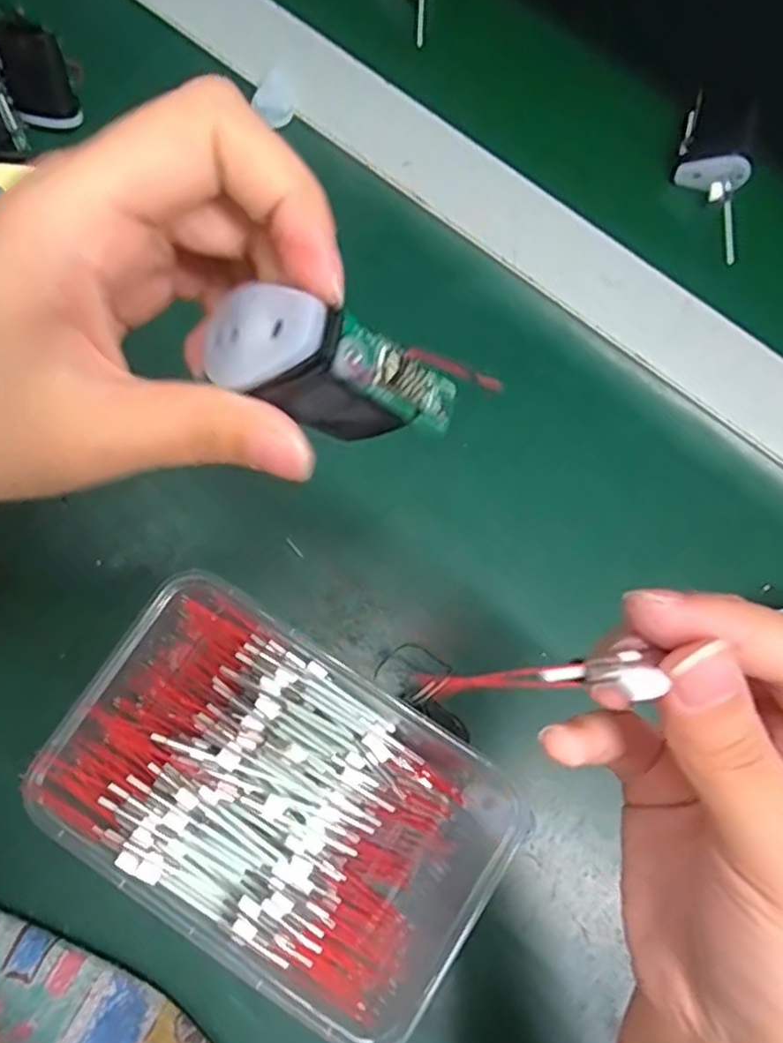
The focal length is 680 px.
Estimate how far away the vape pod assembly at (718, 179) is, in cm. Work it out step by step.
Edge pixels: (754, 106), (725, 262)
True span ≈ 8.5 cm
Span in pixels = √((754 - 725)² + (262 - 106)²) = 159 px
Depth = focal length × true span / span in pixels = 680 × 8.5 / 159 = 36.4 cm
